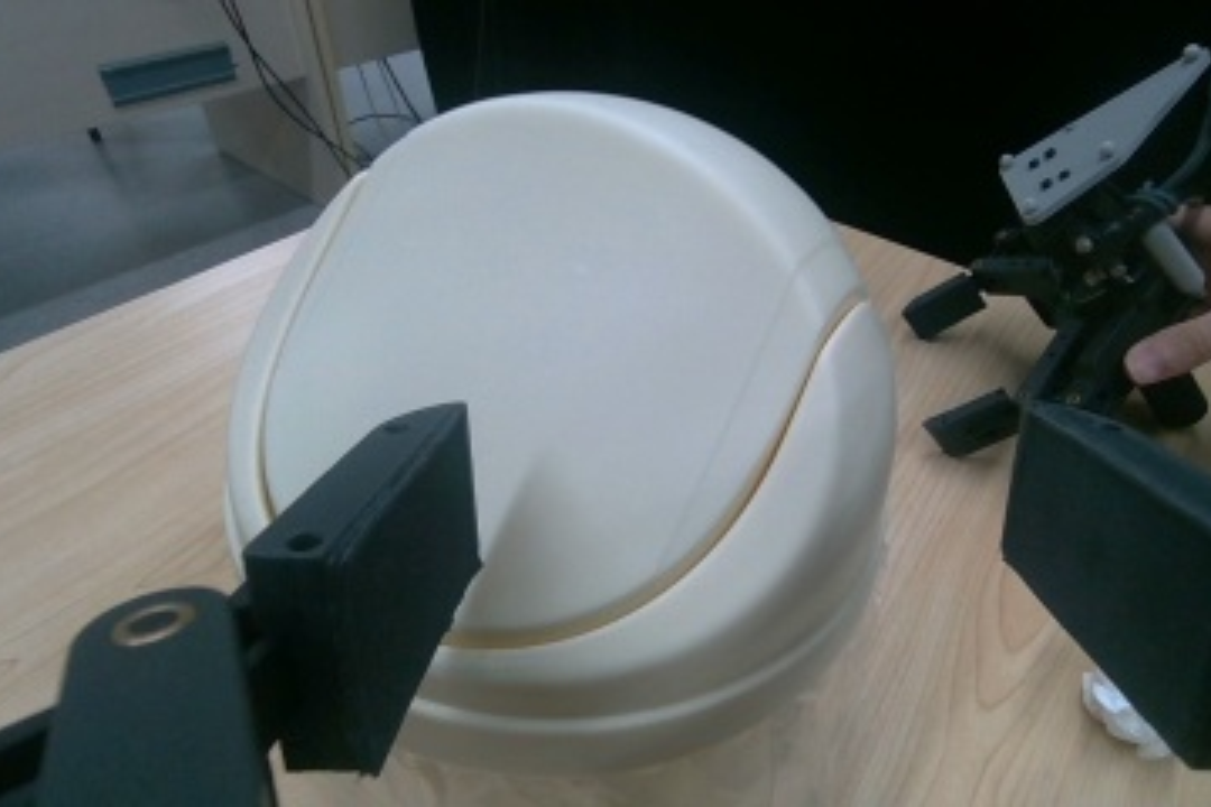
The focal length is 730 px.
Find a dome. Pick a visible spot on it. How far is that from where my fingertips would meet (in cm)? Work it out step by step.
Where the fingertips would meet: pixel (732, 445), depth ≈ 11.2 cm
Dome: pixel (576, 368), depth ≈ 11.6 cm
Ahead = object depth - fingertip depth = 11.6 - 11.2 = 0.4 cm
Right of the fingertips ≈ -2.4 cm
Down from the fingertips ≈ -1.2 cm
Straight-line distance = sqrt(ahead^2 + right^2 + down^2) = sqrt(0.4^2 + (-2.4)^2 + (-1.2)^2) = 2.7 cm
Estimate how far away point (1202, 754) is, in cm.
6.9
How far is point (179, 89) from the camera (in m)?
1.253
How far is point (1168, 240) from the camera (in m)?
0.286
